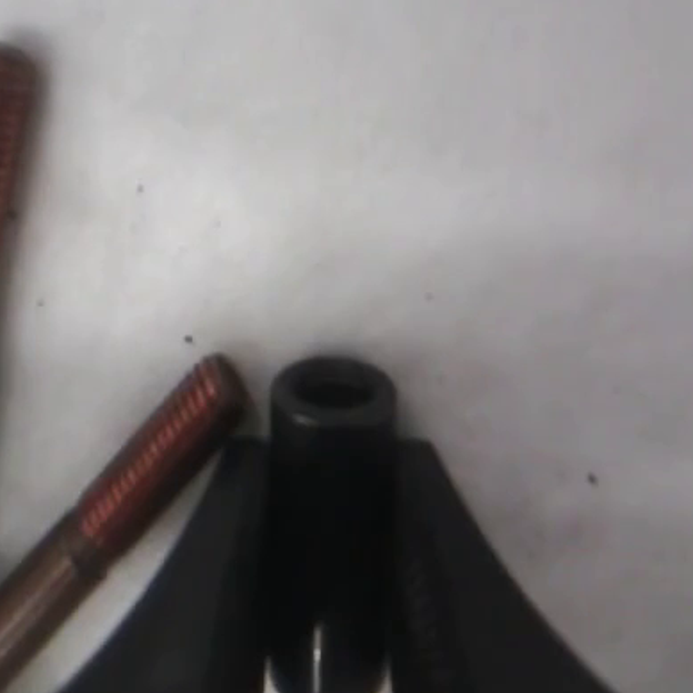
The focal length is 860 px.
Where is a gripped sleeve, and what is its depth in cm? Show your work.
Pixel: (334, 526)
Endpoints: (268, 529), (394, 533)
Span in the image = sqrt((394 - 268)**2 + (533 - 529)**2) = 126 px
Actual span ~ 1.4 cm
Distance from the camera = focal length * actual span / span in the image = 860 * 1.4 / 126 = 9.6 cm
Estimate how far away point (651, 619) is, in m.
0.121
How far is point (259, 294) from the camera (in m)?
0.113
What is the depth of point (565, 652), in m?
0.077
